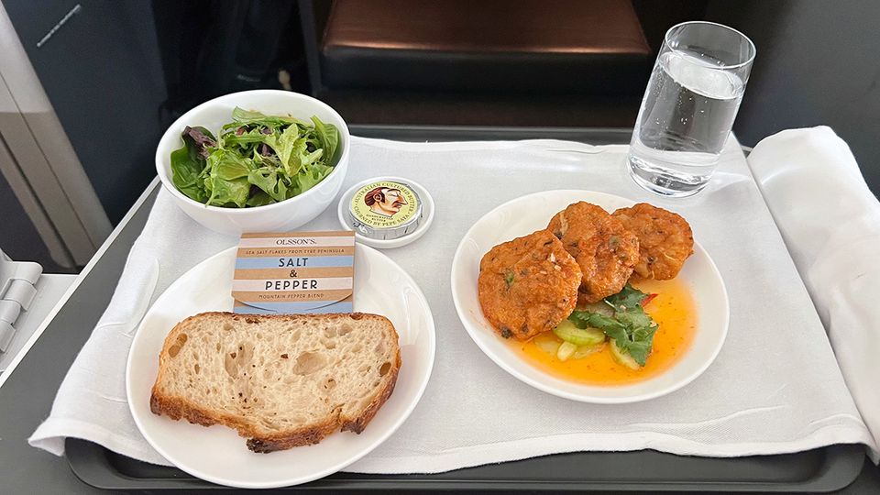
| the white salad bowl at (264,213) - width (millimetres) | 118 |
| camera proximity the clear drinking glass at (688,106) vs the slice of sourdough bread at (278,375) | slice of sourdough bread |
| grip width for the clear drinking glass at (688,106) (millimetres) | 60 |
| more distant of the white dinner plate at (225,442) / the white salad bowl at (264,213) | white salad bowl |
